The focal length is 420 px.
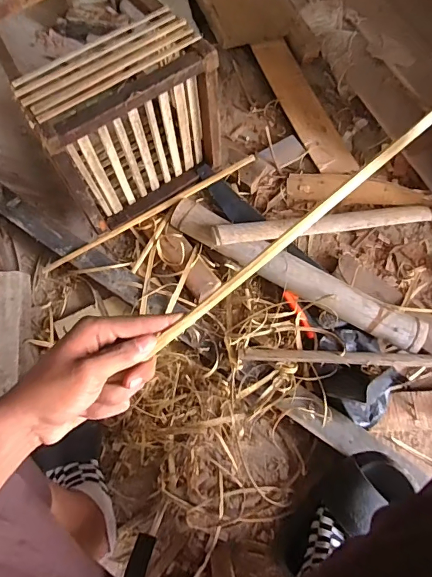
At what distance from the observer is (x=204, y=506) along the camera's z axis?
734 millimetres

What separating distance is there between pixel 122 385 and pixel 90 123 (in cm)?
40.7

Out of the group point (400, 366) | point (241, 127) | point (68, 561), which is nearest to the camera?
point (68, 561)

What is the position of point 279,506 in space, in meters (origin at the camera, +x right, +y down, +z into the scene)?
(0.108, 0.368, 0.751)

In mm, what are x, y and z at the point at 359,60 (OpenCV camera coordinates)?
(349, -557, 983)

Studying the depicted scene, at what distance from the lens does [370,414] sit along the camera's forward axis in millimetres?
730

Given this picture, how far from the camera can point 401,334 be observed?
2.538ft

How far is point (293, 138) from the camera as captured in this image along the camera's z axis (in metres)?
0.94

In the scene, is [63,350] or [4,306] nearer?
[63,350]

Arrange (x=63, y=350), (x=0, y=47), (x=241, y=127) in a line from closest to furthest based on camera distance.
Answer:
(x=63, y=350) → (x=0, y=47) → (x=241, y=127)

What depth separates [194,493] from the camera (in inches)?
29.17

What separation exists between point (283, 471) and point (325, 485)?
0.07 m

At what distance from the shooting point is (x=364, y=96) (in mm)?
988

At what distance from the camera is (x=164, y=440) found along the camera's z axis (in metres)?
0.75

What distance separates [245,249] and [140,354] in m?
0.48

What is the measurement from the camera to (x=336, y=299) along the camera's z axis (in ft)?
2.56

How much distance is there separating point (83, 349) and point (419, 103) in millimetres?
974

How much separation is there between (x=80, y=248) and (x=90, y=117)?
0.997 ft

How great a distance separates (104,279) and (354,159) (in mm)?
624

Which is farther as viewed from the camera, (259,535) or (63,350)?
(259,535)

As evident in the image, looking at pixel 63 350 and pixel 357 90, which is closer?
pixel 63 350

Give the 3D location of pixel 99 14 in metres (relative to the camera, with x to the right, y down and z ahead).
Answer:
(-0.294, -0.691, 0.983)

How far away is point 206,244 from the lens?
830 mm
